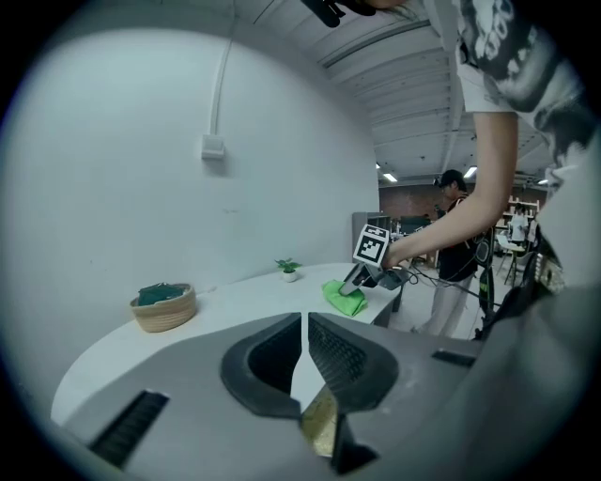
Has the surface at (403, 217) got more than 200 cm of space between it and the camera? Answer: Yes.
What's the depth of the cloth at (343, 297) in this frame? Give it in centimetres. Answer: 38.6 cm.
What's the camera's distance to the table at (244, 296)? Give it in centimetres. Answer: 48.4 cm.
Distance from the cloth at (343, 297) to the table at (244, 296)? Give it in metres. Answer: 0.349 m.
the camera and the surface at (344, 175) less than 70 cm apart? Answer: No.
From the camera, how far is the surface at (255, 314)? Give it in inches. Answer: 15.2 in.
